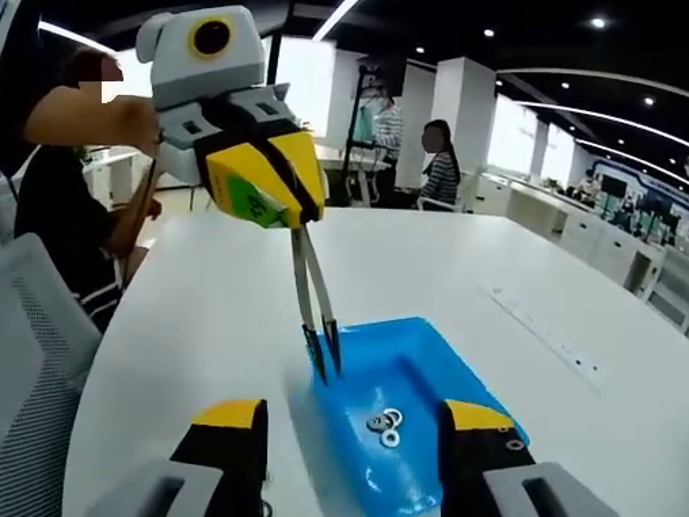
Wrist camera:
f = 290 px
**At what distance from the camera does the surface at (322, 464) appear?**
17.3 cm, roughly.

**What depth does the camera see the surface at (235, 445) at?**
Close to 6.8 cm.

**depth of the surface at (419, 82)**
The surface at (419, 82) sits about 407.1 cm away.

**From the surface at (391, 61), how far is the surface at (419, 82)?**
Estimated: 317.5 cm.

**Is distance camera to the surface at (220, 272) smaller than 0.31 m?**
No

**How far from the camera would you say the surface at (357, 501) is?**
I'd estimate 14.6 cm.

